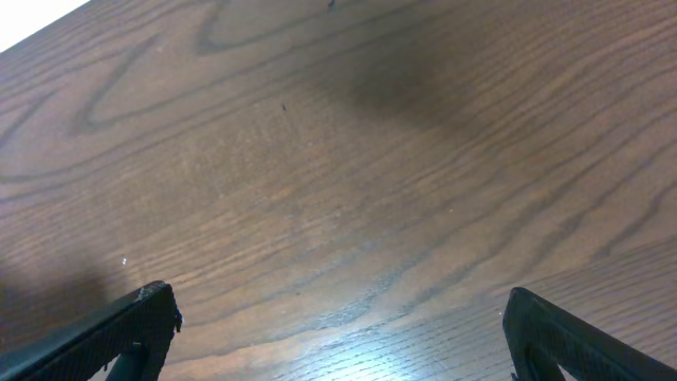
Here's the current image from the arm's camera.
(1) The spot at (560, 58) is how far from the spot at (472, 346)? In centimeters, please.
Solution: 19.9 centimeters
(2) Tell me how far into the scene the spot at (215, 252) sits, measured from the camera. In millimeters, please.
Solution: 266 millimeters
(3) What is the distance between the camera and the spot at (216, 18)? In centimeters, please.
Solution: 28.0 centimeters
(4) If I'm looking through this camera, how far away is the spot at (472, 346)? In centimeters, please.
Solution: 22.5 centimeters
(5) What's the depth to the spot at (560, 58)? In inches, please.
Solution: 8.9 inches
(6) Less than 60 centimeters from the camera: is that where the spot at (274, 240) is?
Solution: Yes
